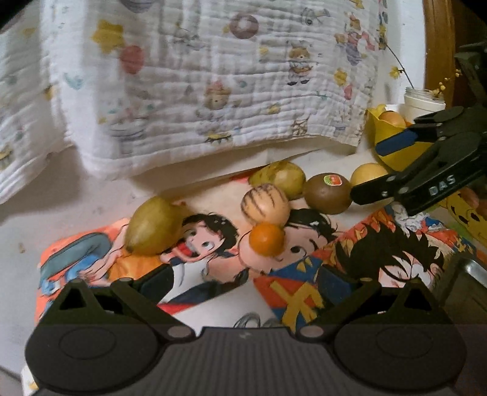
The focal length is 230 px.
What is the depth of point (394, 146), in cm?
20.8
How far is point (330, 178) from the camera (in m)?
0.250
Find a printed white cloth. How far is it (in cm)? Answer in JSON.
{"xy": [213, 76], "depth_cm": 20.2}
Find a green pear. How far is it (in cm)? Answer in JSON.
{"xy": [154, 227], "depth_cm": 20.9}
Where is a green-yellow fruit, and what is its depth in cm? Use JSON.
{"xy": [278, 177], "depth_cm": 27.4}
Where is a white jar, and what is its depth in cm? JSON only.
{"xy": [423, 102], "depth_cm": 25.0}
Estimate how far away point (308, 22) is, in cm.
20.9
